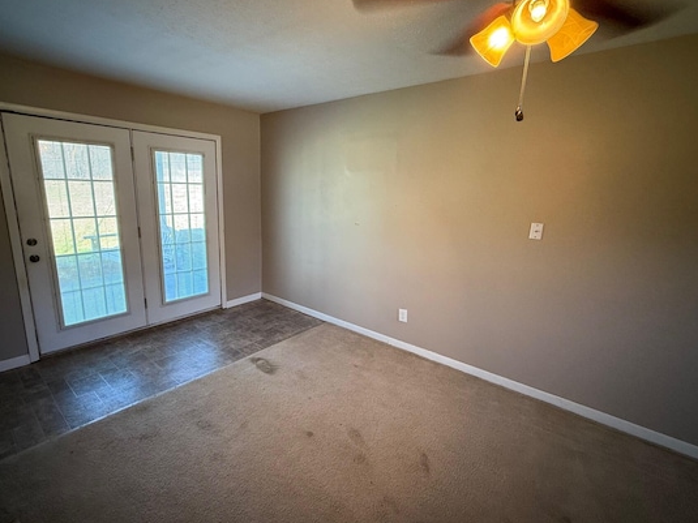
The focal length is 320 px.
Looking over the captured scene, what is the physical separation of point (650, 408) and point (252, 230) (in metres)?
3.89

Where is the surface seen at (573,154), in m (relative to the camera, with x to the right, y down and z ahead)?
(1.42, -0.69, 2.16)

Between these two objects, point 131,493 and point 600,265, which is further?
point 600,265

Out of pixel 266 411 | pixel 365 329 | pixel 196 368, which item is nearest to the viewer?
pixel 266 411

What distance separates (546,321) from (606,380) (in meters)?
0.48

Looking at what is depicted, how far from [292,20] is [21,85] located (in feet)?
7.16

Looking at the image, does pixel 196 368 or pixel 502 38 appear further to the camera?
pixel 196 368

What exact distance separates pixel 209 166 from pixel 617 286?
12.1 feet

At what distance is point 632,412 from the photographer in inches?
87.2

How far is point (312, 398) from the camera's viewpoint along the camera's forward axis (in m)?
2.30

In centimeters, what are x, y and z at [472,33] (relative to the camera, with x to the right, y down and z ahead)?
(67, -126, 179)

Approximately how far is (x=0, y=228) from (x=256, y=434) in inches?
95.7

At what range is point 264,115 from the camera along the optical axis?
3.78 meters

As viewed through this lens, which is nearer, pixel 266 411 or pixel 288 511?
pixel 288 511

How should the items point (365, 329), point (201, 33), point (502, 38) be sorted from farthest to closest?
1. point (365, 329)
2. point (201, 33)
3. point (502, 38)

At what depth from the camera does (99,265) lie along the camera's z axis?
2721mm

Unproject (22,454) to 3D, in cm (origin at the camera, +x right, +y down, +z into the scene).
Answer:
(-180, 106, 161)

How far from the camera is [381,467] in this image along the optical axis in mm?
1789

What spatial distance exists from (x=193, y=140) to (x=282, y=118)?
1023 millimetres

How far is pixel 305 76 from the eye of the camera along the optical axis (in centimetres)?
246

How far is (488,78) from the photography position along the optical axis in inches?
93.1

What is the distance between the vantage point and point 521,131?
2.30 m

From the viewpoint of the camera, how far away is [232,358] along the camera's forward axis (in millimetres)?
2756
